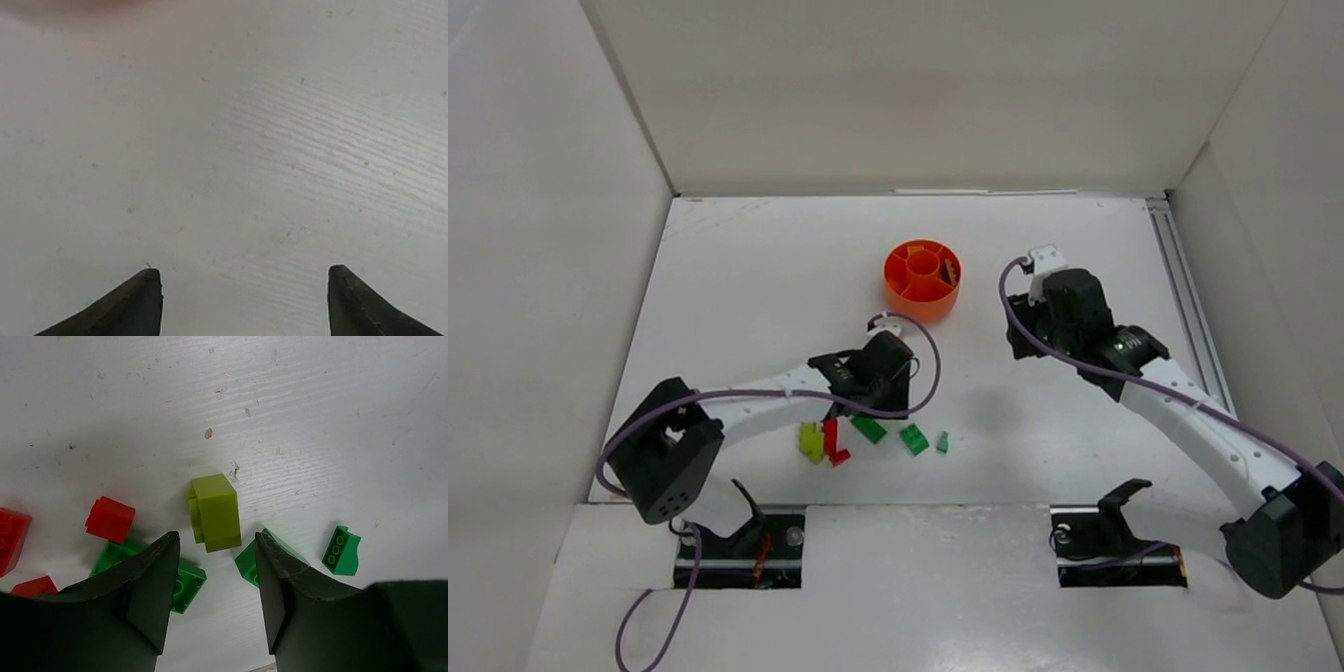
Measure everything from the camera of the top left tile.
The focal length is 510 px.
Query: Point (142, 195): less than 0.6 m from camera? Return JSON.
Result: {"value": true}
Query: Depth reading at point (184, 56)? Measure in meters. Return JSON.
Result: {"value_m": 0.316}
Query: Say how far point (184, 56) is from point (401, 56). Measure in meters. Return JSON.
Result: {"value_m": 0.133}
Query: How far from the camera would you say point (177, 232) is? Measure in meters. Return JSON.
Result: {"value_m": 0.307}
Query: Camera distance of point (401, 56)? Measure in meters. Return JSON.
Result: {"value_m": 0.307}
